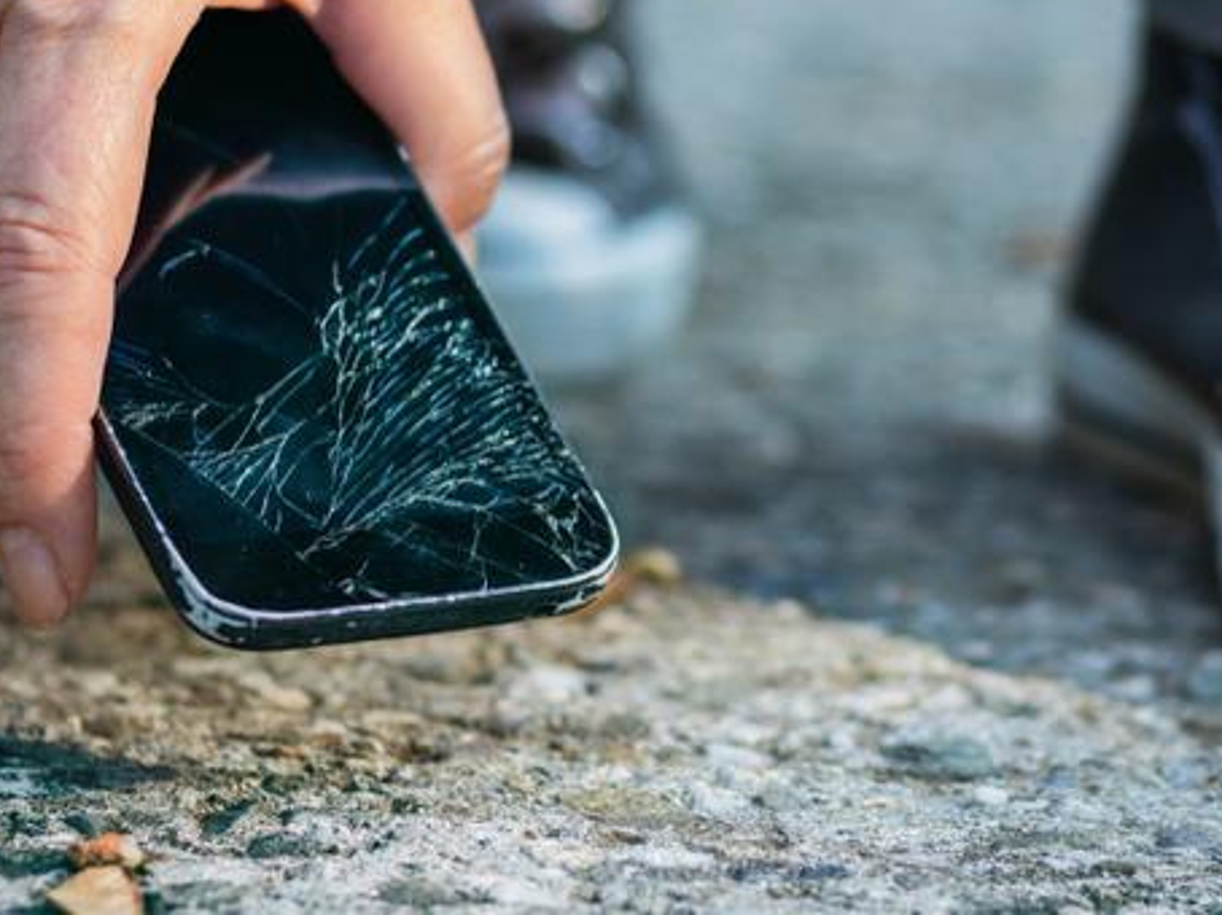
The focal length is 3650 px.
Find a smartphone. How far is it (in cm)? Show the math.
Position in the image: (321, 378)
Endpoints: (187, 44), (429, 631)
Apparent size = sqrt((429 - 187)^2 + (631 - 44)^2) = 635 px
Real size ≈ 11.0 cm
Distance = focal length * real size / apparent size = 3650 * 11.0 / 635 = 63.2 cm
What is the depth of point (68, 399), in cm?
60.7
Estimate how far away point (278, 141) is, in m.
0.661
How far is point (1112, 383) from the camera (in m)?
0.831
